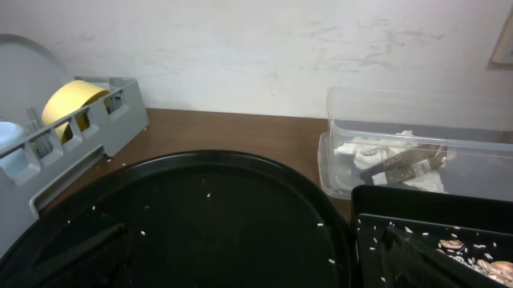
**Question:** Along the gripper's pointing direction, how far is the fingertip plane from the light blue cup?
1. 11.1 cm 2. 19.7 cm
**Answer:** 2

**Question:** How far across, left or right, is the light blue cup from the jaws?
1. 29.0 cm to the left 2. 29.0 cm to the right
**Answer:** 1

